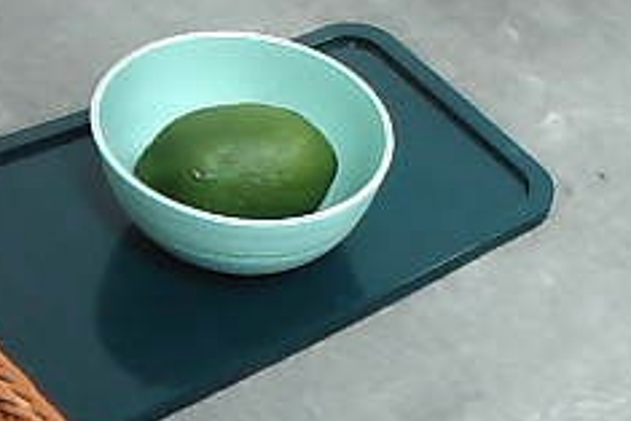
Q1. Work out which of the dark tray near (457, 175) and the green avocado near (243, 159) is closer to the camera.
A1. The green avocado.

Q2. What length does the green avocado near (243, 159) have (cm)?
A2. ~7.6cm.

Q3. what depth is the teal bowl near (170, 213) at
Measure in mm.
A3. ~473mm.

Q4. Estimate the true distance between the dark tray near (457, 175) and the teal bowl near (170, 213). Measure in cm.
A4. ~16.1cm.

